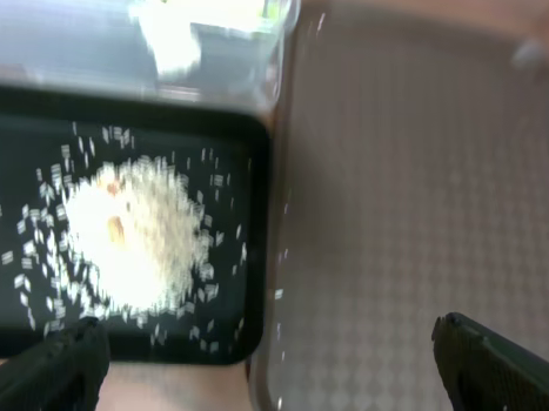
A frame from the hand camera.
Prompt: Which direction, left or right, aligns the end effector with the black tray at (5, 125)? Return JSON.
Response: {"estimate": "left"}

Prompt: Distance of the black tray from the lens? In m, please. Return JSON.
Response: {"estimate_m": 0.302}

